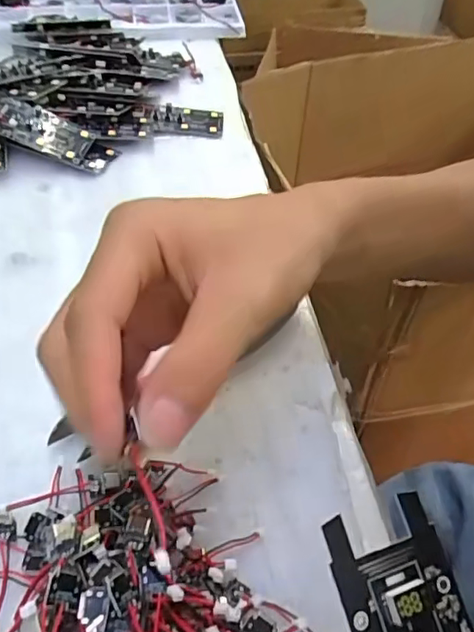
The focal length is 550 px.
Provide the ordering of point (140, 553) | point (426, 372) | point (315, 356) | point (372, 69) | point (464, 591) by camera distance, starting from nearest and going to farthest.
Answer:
point (140, 553)
point (315, 356)
point (464, 591)
point (426, 372)
point (372, 69)

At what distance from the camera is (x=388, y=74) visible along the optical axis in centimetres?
79.0

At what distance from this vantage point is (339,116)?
0.821 m

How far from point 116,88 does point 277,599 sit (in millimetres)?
432

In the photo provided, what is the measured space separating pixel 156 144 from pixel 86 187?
0.268 feet

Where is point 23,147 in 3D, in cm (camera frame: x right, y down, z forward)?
(-16.7, -13.2, 42.6)

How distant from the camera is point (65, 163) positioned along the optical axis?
0.426 meters

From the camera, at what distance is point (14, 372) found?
0.288 metres

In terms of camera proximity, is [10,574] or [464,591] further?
[464,591]

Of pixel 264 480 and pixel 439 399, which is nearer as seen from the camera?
pixel 264 480

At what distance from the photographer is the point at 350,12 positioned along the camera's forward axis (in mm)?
1579

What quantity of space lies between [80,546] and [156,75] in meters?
0.465

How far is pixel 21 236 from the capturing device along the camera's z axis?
0.368 m

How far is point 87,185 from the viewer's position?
42.0 cm

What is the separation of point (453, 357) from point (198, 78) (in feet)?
1.249

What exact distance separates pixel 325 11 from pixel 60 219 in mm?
1443

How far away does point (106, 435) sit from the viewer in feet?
0.561

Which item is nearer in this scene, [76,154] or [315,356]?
[315,356]

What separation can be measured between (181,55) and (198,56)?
3.3 cm

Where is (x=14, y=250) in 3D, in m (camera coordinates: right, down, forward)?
(-0.148, -0.043, 0.358)

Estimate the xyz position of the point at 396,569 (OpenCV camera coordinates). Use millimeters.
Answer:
(48, 76, 167)

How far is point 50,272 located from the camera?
1.139 feet

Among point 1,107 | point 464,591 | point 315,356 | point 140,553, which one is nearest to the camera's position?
point 140,553
